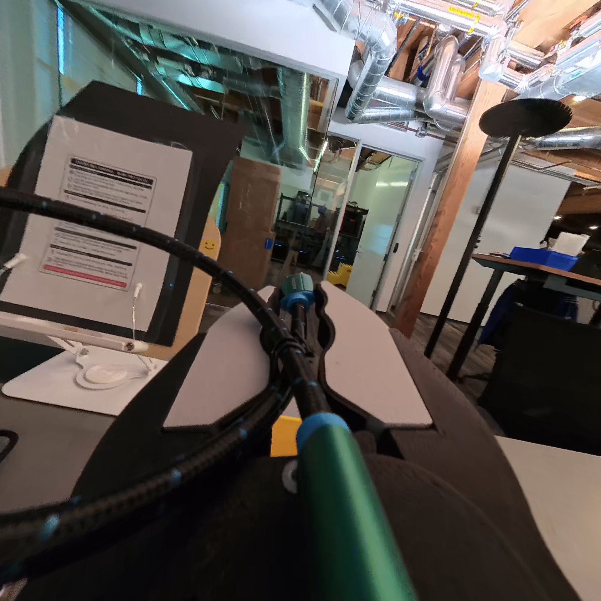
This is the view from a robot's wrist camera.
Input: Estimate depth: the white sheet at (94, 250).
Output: 14.8 inches
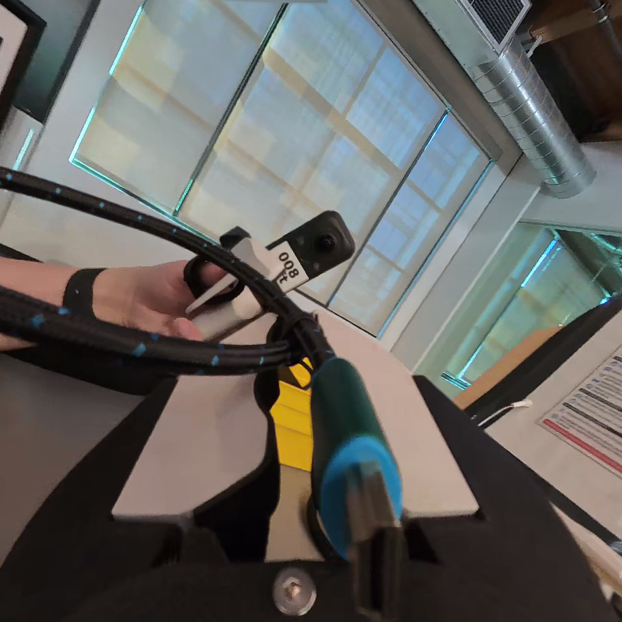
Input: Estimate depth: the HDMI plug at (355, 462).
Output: 2.5 inches
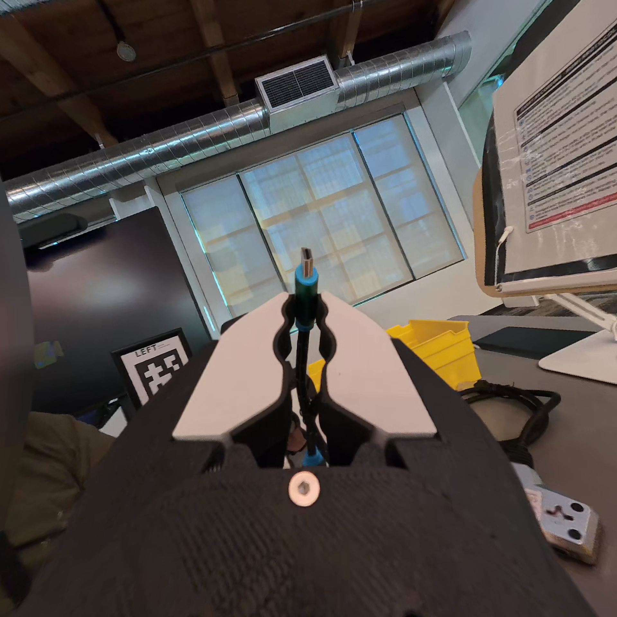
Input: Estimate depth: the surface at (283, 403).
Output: 2.8 inches
